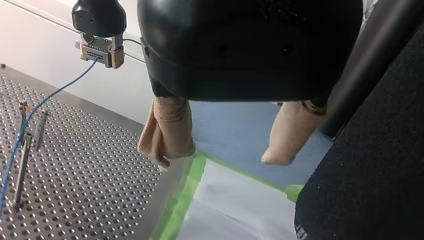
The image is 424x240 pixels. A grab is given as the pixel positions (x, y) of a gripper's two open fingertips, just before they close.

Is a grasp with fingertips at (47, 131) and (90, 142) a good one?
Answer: No

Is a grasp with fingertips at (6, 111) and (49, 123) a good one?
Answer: Yes

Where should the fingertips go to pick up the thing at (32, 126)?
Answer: [[6, 113], [50, 122]]

